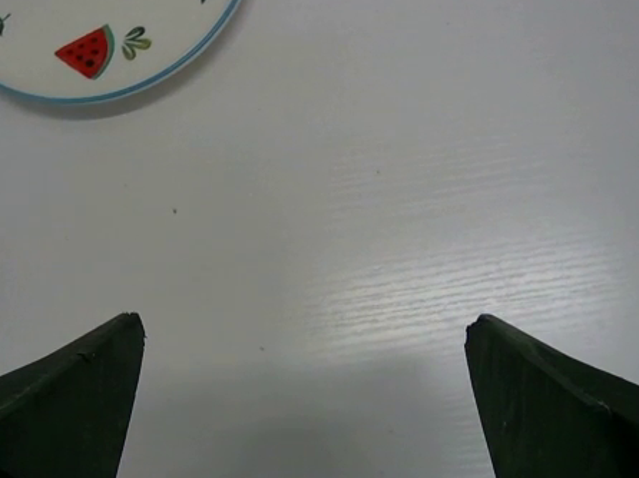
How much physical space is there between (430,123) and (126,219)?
0.579 feet

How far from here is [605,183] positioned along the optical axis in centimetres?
29.2

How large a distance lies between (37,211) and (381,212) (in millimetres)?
196

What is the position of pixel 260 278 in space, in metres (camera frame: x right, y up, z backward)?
(-0.032, -0.021, -0.299)

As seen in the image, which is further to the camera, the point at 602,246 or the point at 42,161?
the point at 42,161

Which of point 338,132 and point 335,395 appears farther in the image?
point 338,132

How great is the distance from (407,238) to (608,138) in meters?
0.119

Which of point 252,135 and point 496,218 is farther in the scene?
point 252,135

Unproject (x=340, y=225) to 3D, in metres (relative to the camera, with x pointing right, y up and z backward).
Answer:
(0.011, 0.007, -0.302)

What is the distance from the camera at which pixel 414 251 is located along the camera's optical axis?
0.295m

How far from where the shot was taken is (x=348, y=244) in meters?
0.299

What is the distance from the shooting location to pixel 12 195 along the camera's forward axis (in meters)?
0.325

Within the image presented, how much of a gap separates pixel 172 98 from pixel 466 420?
0.238 metres

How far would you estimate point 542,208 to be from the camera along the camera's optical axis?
293mm

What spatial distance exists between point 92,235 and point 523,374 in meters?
0.266

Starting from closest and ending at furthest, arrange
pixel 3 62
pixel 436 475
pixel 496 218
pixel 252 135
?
pixel 436 475 → pixel 496 218 → pixel 252 135 → pixel 3 62

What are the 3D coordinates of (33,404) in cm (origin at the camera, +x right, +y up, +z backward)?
(-4.6, -2.7, -8.9)

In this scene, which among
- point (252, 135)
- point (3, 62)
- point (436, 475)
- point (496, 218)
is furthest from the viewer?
point (3, 62)

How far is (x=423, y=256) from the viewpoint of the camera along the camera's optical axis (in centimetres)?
29.4

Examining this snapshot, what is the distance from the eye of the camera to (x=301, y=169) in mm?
310

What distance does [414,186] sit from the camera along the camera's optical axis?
11.89 inches

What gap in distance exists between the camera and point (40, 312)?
0.308 meters

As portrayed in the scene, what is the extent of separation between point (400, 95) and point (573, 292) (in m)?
0.139
